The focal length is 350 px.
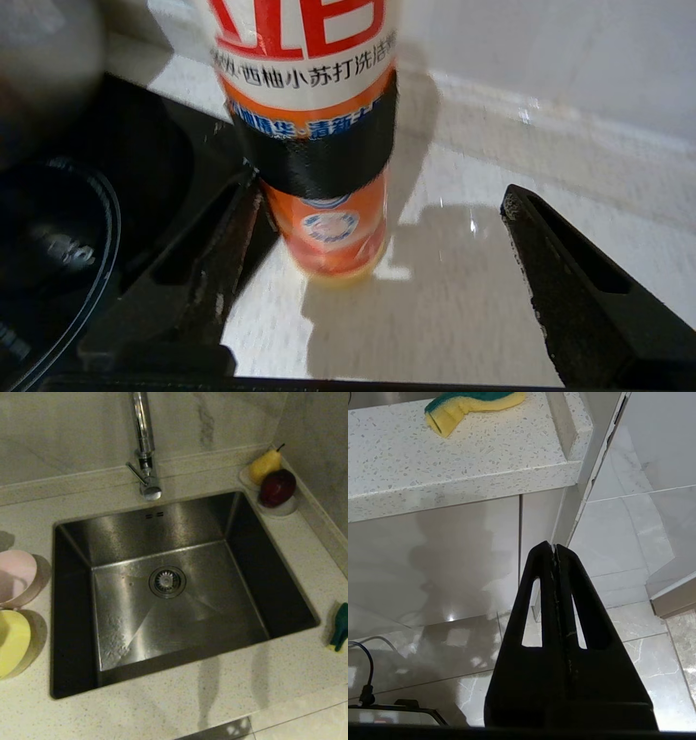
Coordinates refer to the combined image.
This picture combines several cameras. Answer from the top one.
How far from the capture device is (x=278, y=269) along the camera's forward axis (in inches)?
6.38

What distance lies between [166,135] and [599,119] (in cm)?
26.6

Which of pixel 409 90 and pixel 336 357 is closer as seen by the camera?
pixel 336 357

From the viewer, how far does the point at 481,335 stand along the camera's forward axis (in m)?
0.146

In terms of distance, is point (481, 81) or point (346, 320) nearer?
point (346, 320)

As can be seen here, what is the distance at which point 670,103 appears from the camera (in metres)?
0.185

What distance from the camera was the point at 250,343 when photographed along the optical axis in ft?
0.478

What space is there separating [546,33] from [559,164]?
0.242ft

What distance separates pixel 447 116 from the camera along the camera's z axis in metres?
0.210

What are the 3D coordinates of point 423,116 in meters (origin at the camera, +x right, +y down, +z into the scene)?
(0.044, -0.051, 0.212)

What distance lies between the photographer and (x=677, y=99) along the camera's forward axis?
7.19 inches

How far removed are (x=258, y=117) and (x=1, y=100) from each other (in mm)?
219

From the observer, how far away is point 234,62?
80 millimetres

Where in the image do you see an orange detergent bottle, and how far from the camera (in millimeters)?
[315, 136], 93 millimeters

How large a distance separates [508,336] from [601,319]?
0.085 m

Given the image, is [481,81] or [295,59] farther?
[481,81]

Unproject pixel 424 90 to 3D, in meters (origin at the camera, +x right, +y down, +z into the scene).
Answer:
(0.048, -0.070, 0.223)

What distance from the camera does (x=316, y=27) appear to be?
7.2cm
